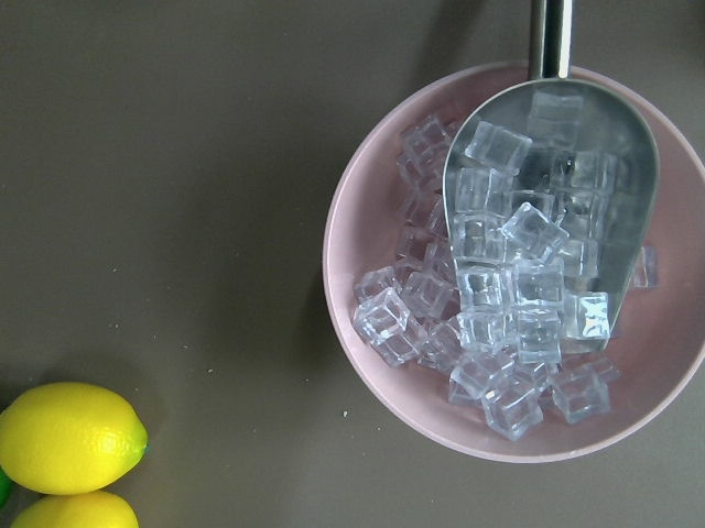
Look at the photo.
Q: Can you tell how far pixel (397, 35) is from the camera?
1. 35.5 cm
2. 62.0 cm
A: 1
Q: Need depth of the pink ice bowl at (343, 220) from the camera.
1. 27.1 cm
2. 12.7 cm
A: 1
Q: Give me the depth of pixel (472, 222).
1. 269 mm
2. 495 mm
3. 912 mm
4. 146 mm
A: 1
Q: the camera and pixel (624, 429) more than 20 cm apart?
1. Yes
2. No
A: 1
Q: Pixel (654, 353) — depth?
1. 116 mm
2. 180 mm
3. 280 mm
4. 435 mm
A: 3
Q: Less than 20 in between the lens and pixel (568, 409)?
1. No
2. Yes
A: 2
